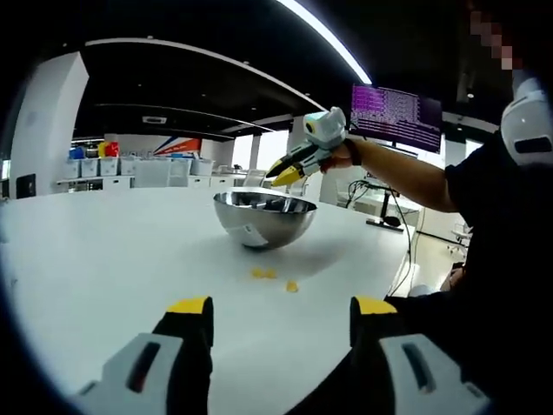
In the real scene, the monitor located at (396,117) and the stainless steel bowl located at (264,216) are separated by 42 inches, point to point.
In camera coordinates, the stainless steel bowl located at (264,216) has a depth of 10 inches.
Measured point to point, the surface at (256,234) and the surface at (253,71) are 132 inches apart.
